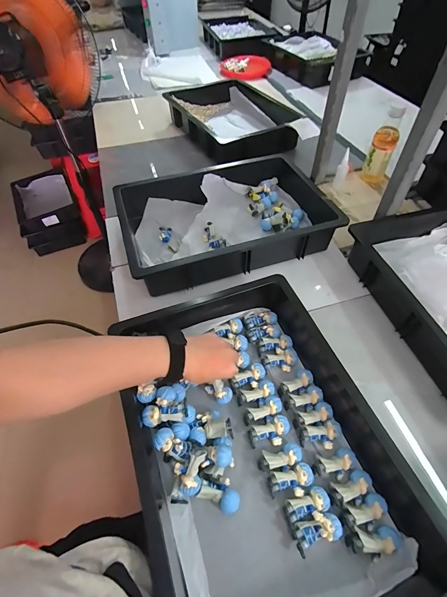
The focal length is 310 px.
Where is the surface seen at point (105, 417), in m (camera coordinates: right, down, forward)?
(-0.427, 0.429, 1.110)

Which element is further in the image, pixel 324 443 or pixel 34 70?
pixel 34 70

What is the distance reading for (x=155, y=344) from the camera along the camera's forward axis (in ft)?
1.181

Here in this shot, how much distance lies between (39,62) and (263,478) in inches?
52.31

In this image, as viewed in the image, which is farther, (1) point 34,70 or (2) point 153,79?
(2) point 153,79

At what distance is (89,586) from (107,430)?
911 mm

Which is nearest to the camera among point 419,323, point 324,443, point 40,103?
point 324,443

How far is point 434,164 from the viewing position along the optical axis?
0.782 m

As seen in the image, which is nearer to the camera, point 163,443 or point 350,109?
point 163,443

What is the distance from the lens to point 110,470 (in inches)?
42.05

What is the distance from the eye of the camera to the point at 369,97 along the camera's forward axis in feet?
4.334

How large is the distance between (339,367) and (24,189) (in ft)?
6.747

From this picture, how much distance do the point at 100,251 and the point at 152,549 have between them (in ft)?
5.126

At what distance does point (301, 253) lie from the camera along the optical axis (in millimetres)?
669

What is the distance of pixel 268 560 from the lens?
0.383m

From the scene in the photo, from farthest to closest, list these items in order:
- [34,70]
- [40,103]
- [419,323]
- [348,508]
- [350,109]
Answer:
[350,109] → [40,103] → [34,70] → [419,323] → [348,508]

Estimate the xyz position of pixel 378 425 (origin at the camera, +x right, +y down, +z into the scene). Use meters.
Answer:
(0.228, 0.187, 0.454)

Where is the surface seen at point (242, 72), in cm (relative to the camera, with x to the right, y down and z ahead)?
(9.1, -105.6, 144.0)

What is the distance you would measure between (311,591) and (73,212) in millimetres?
1784

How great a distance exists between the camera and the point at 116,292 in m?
0.682

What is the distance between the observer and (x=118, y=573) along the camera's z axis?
0.322 m

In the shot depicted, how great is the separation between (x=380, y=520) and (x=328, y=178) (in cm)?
81.6

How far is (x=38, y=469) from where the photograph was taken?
1.014m
